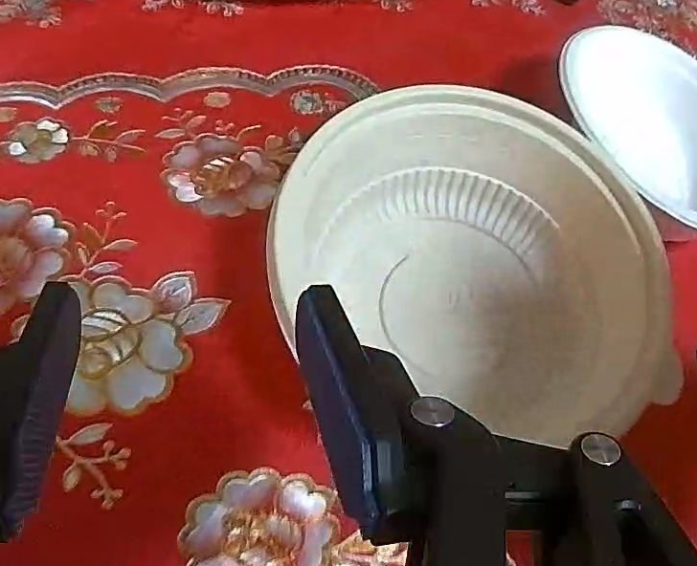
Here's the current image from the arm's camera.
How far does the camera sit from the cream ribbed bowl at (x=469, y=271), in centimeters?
Somewhere near 24cm.
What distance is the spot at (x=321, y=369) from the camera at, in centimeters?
Roughly 10cm from the viewpoint.
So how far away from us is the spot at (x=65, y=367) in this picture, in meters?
The depth is 0.10m.
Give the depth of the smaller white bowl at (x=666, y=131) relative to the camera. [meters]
About 0.29m from the camera.
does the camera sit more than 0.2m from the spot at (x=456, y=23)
Yep.
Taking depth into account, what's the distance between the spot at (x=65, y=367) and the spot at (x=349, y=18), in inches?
Somewhere around 11in.
